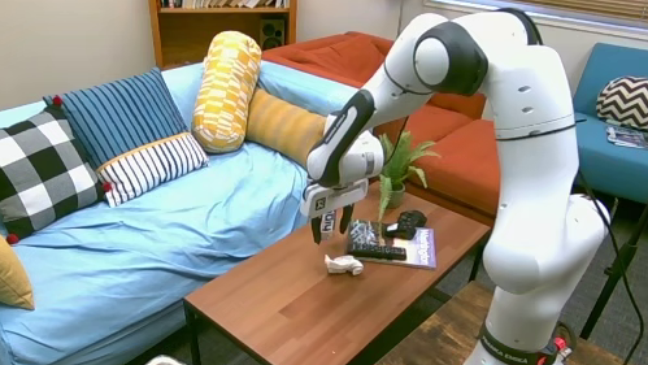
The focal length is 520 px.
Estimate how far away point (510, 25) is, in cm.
78.4
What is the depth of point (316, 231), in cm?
133.7
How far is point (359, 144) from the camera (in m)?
1.127
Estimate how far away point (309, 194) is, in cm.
124.4
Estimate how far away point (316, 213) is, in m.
1.276
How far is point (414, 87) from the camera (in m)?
0.912
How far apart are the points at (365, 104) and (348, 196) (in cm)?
38.6
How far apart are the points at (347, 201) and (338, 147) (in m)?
0.306
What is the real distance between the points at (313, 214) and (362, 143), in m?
0.229
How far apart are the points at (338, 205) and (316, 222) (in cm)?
7.0
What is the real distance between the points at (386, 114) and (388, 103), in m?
0.025
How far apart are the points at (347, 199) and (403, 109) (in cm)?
39.5
